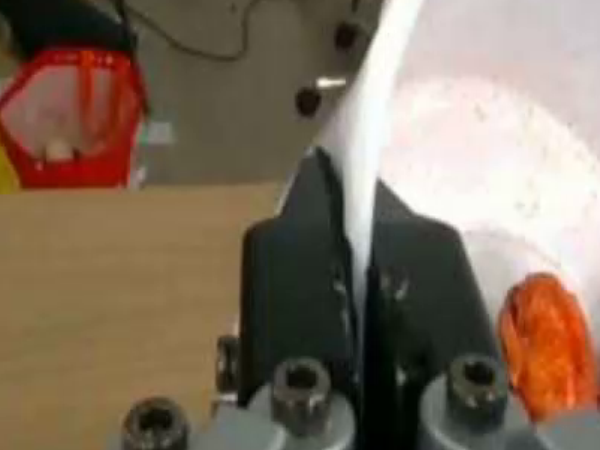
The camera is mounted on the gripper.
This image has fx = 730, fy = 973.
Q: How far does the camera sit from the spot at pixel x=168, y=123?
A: 203.6 centimeters.
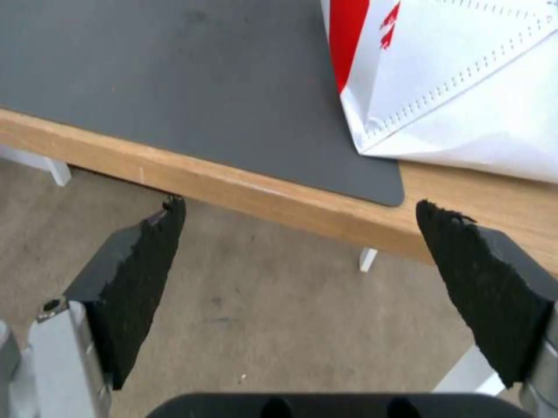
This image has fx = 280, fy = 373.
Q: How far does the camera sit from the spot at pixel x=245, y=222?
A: 116.7 centimeters.
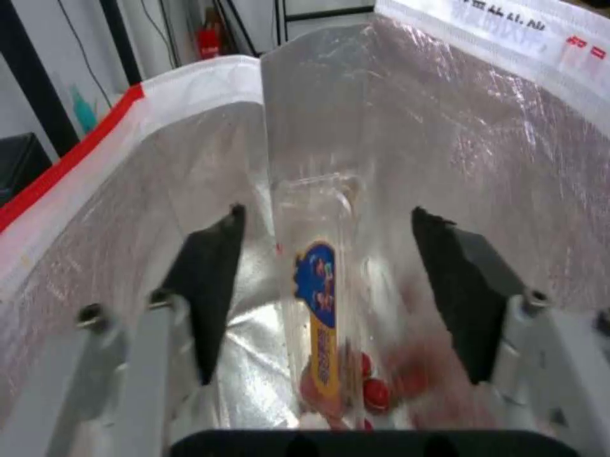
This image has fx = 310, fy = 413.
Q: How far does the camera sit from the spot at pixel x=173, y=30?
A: 163.0 centimeters.
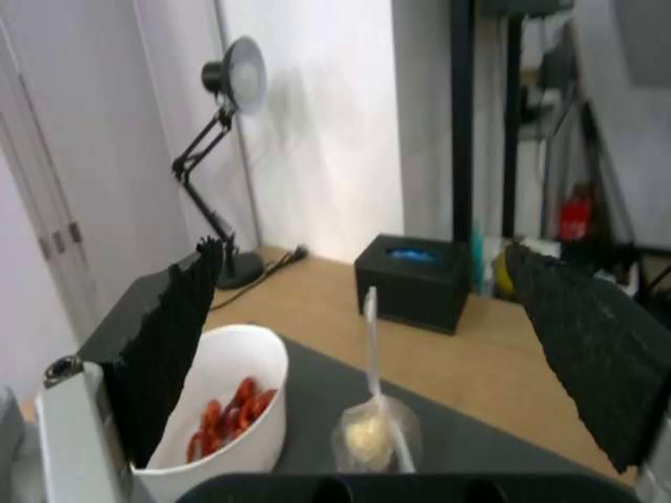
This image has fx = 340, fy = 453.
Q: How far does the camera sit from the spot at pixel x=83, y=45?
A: 92.3 centimeters.
